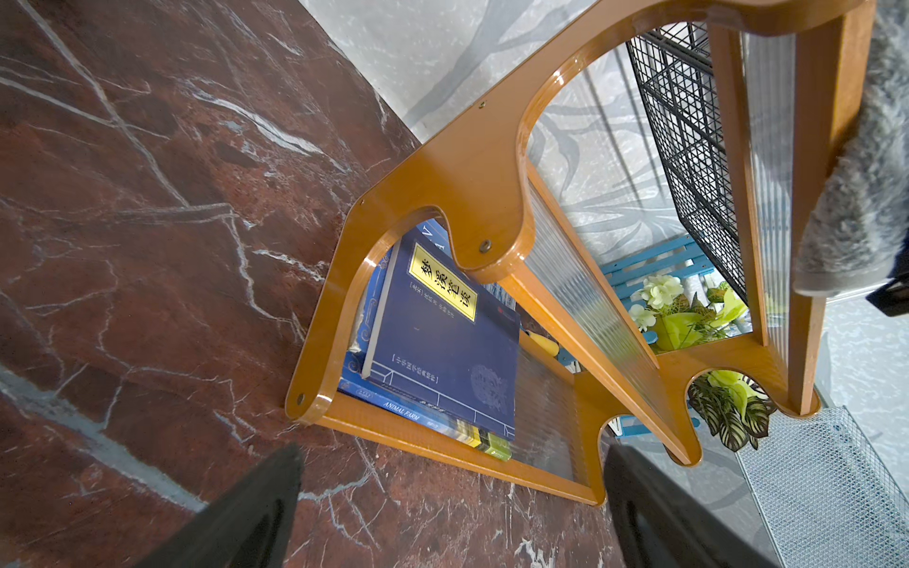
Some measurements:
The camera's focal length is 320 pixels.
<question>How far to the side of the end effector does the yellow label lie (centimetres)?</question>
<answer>2.2 cm to the left.</answer>
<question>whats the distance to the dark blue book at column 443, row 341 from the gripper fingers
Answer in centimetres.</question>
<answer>17.7 cm.</answer>
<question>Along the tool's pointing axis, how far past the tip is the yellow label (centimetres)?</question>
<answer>19.4 cm.</answer>
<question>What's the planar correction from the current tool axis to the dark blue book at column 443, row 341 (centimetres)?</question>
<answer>0.8 cm to the left and 7.7 cm down.</answer>
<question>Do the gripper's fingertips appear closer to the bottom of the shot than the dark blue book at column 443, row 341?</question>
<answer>Yes.</answer>
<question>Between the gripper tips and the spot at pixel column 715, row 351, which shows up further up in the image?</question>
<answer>The spot at pixel column 715, row 351.</answer>
